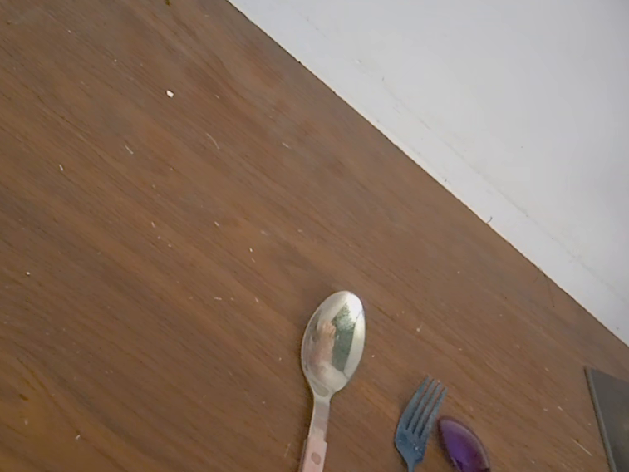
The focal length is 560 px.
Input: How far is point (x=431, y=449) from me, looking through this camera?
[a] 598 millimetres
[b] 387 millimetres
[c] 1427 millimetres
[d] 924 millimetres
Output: b
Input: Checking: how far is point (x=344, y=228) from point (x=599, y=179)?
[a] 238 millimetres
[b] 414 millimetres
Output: a
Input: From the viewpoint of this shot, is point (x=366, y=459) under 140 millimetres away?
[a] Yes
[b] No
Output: b
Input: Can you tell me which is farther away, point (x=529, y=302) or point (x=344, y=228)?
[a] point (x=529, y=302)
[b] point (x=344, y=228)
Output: a
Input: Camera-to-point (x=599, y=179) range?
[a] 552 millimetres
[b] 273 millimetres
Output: a
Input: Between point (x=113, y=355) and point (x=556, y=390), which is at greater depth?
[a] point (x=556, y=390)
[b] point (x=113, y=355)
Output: a
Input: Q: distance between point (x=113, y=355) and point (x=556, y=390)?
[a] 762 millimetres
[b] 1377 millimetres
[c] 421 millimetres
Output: c
